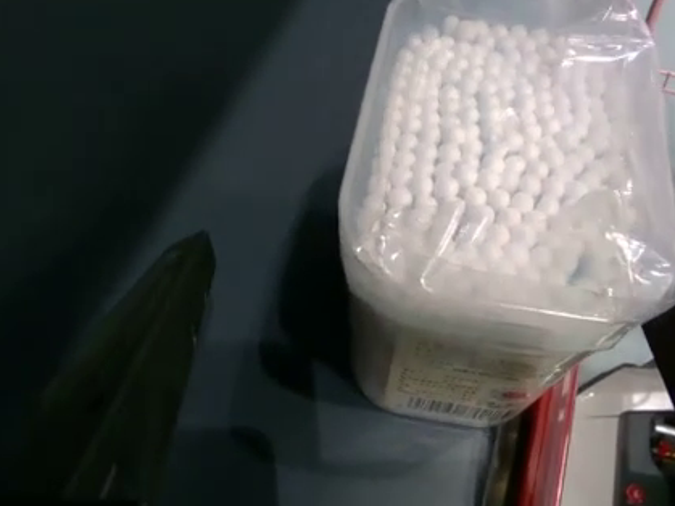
the point at (x=395, y=87) compared to the point at (x=86, y=57), nearer:
The point at (x=395, y=87).
measured depth of the point at (x=398, y=231):
8.9 centimeters.
the point at (x=282, y=458) distance from viewpoint:
15.2 centimeters.
measured depth of the point at (x=514, y=489):
14.4 centimeters.
the point at (x=559, y=150) z distance from camera:
9.6 centimeters.
camera-to-point at (x=467, y=476) distance:
14.5 centimeters.
the point at (x=559, y=150) / the point at (x=398, y=231) distance:
3.5 centimeters.
measured distance the point at (x=467, y=476) to the point at (x=395, y=87):
10.6 centimeters.
